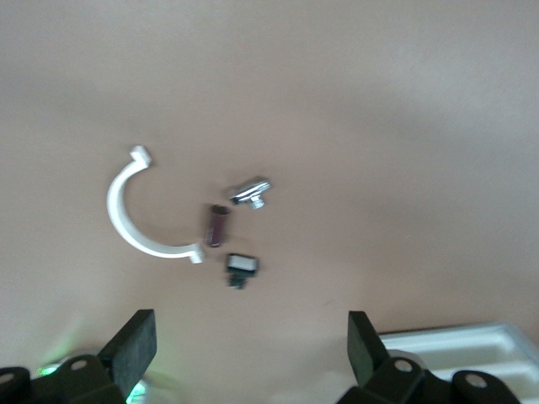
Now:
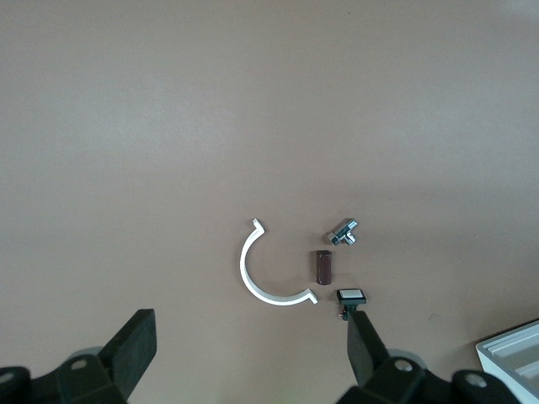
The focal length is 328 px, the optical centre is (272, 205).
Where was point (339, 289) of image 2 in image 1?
[232, 254]
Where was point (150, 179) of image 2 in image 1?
out of view
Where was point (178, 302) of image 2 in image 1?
[31, 220]
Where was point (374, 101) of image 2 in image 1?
[339, 26]
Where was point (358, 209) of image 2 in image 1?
[276, 169]
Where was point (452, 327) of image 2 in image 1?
[346, 318]
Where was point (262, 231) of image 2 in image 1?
[147, 164]
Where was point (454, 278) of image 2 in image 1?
[365, 273]
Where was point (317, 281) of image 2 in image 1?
[206, 240]
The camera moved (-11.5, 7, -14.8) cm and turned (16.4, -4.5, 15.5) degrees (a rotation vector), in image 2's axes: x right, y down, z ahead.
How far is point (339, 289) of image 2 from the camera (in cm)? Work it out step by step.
Match in image 1: (232, 254)
Lens distortion: small
With the camera's turn undone = (232, 254) rotated by (-16.4, 4.5, -15.5) degrees = (285, 362)
Parallax in y = 362 - 289 = 73 px
Pixels from centre = 362 - 205 = 157 px
Depth = (focal length * move down - pixels from centre * move ahead) / parallax = (328 * 7 - 157 * (-14.8)) / 73 = (2296 - (-2323.6)) / 73 = 4619.6 / 73 = 63.3 cm
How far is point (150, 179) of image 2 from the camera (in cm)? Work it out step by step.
Match in image 1: out of view, so can't triangulate
Depth ≈ 60.2 cm
